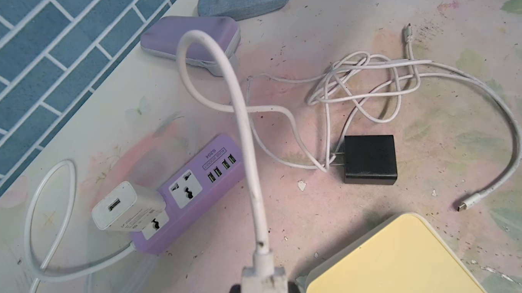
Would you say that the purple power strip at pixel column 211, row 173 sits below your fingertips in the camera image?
no
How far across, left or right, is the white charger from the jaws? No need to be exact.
left by 13 centimetres
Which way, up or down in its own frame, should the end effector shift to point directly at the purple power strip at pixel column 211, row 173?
down
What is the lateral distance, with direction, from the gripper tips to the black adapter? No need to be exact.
right by 11 centimetres
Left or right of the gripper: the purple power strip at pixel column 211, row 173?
left
